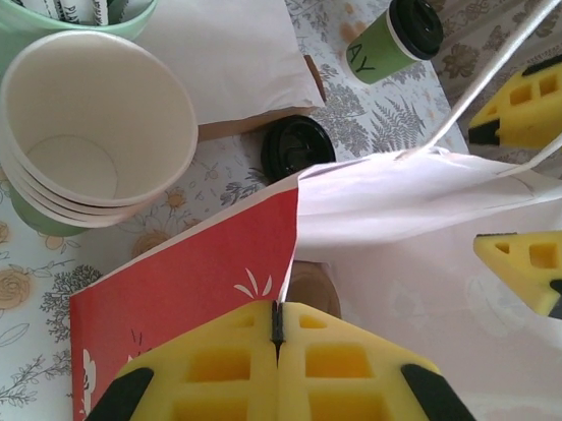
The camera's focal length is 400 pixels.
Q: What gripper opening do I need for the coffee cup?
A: roughly 7.2 cm
